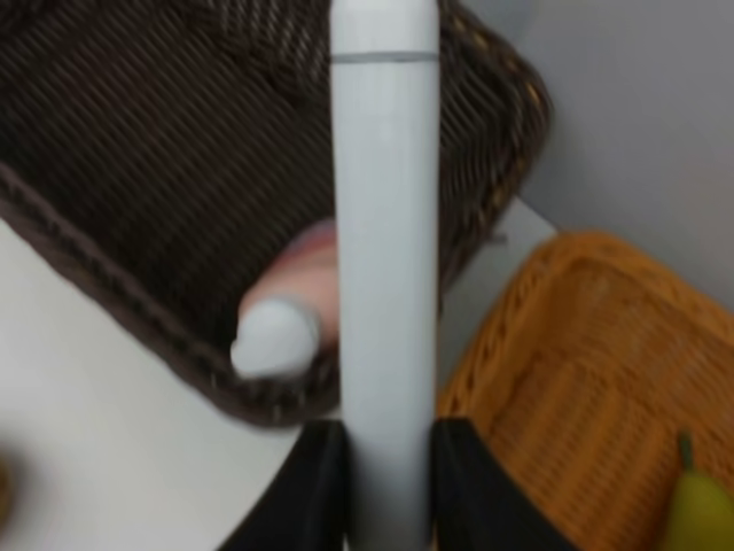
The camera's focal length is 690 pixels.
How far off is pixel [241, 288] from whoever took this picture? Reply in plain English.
Roughly 14.2 inches.
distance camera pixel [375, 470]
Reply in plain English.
Estimated at 4.2 inches.
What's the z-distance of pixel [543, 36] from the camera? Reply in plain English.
13.3 inches, roughly.
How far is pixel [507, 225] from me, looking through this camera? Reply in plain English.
About 15.9 inches from the camera.
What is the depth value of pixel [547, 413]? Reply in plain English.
That's 14.5 inches.
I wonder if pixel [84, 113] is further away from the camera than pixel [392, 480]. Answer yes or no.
Yes.
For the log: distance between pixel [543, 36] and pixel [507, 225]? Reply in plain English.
They're about 4.3 inches apart.
